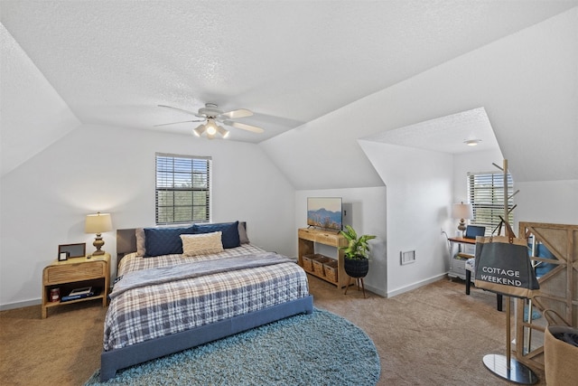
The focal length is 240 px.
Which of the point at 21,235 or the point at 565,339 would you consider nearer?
the point at 565,339

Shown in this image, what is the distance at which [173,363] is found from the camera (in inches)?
86.4

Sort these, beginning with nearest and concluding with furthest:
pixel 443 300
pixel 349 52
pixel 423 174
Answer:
pixel 349 52 → pixel 443 300 → pixel 423 174

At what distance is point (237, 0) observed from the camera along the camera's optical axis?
133 centimetres

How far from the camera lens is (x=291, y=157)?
470cm

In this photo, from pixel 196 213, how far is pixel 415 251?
391cm

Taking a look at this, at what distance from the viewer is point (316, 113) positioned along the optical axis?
3.14m

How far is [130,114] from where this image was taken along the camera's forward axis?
3.26 meters

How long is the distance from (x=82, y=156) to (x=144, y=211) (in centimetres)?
117

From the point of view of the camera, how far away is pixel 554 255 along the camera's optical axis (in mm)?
2088

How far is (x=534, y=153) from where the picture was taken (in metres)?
2.14

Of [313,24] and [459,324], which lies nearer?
[313,24]

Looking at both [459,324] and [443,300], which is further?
[443,300]

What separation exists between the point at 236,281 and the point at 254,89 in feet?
6.72

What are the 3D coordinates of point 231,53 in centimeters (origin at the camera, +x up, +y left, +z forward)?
(105, 43, 183)

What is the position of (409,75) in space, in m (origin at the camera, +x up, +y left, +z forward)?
(1.03, -1.06, 2.13)

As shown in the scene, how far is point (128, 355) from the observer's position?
208 cm

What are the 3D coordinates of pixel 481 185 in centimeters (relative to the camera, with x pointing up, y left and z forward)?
(13, -351, 442)

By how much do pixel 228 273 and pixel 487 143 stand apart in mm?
4215

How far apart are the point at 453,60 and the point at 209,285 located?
9.76 feet

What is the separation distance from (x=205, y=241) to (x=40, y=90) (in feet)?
8.43

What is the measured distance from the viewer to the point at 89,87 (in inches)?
95.9

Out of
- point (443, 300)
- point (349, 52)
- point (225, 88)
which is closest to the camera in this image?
point (349, 52)
